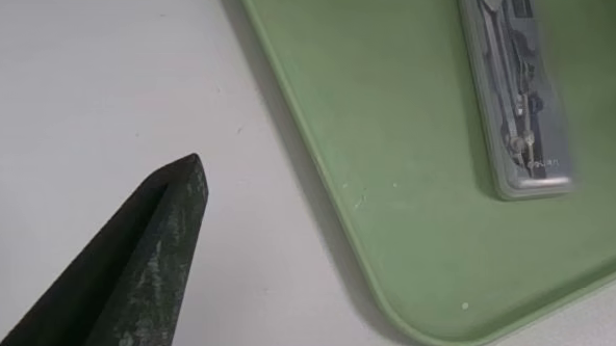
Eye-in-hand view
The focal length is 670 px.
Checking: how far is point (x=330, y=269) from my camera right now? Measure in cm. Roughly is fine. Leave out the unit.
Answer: 26
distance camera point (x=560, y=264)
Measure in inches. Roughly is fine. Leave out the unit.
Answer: 11
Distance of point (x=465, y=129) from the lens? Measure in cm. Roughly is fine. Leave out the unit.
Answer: 29
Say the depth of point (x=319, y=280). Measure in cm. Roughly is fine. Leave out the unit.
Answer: 26
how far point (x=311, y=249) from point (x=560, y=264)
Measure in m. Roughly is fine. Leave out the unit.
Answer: 0.10
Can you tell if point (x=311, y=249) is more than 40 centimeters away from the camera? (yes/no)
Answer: no
